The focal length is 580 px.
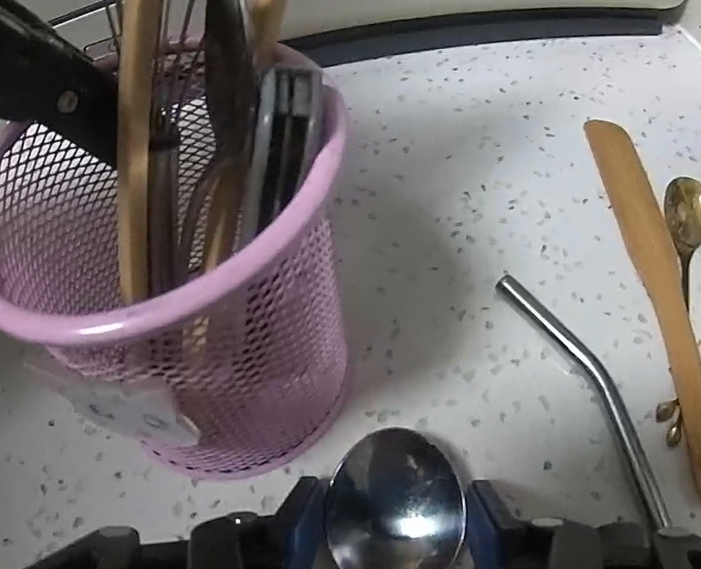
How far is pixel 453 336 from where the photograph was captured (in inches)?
7.70

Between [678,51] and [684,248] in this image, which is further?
[678,51]

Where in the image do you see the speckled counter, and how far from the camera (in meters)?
(445, 183), 0.235 meters

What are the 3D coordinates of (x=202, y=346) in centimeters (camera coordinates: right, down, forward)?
(-2.8, 1.1, 10.7)

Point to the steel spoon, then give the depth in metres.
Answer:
(398, 495), 0.141 metres

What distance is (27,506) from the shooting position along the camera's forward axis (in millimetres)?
169

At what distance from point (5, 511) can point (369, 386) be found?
13.8 centimetres

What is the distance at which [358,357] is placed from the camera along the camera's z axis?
7.61 inches

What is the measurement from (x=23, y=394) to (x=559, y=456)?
0.629 ft

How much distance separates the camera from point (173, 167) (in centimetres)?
13.9

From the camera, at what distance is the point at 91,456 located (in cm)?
17.8

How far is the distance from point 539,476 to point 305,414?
0.074 m

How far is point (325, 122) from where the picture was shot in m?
0.111

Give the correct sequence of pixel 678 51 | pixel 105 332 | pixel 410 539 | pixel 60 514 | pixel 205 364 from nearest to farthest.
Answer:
1. pixel 105 332
2. pixel 205 364
3. pixel 410 539
4. pixel 60 514
5. pixel 678 51

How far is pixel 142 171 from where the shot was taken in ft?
0.429

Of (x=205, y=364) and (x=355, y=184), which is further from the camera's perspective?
(x=355, y=184)

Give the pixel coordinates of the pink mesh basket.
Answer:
(250, 346)

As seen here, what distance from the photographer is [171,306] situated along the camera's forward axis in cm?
9.1

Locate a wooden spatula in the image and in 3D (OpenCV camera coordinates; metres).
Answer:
(656,300), at (0.113, 0.004, 0.196)

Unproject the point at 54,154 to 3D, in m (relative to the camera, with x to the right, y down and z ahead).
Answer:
(-0.077, -0.036, 0.136)

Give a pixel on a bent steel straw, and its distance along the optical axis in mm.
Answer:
[594, 370], 181 mm

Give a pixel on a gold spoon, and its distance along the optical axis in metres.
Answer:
[688,222], 0.211 metres

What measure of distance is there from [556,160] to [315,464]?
16.4cm
